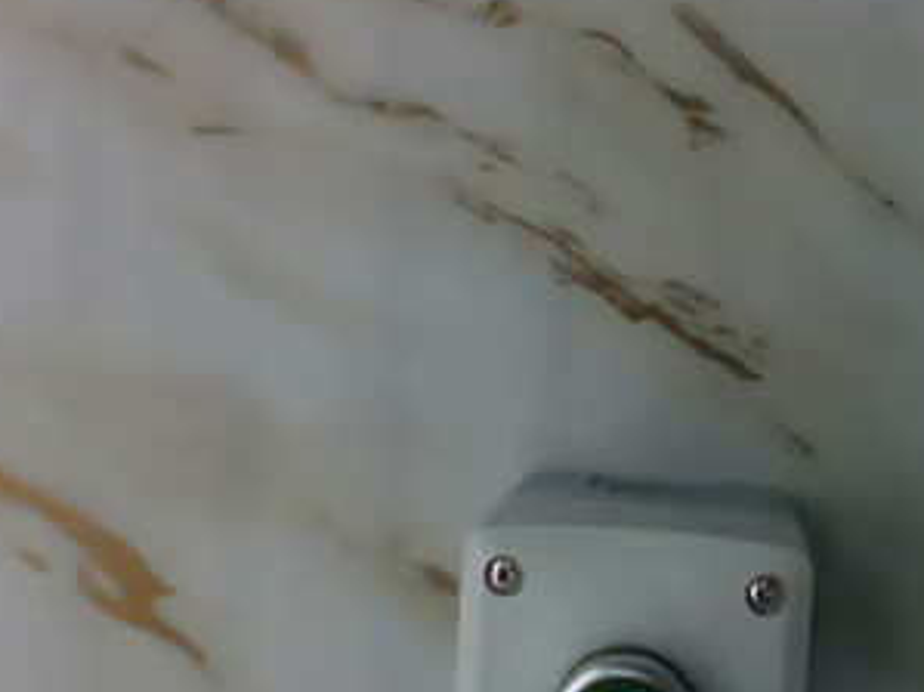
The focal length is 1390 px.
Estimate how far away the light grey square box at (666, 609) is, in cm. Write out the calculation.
True size ≈ 6.8 cm
Opposite edges: (463, 607), (812, 611)
Size in pixels = sqrt((812 - 463)^2 + (611 - 607)^2) = 349 px
Depth = focal length * true size / size in pixels = 1390 * 6.8 / 349 = 27.1 cm
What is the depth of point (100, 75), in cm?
34.0
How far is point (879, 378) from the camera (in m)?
0.333
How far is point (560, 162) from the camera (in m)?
0.334
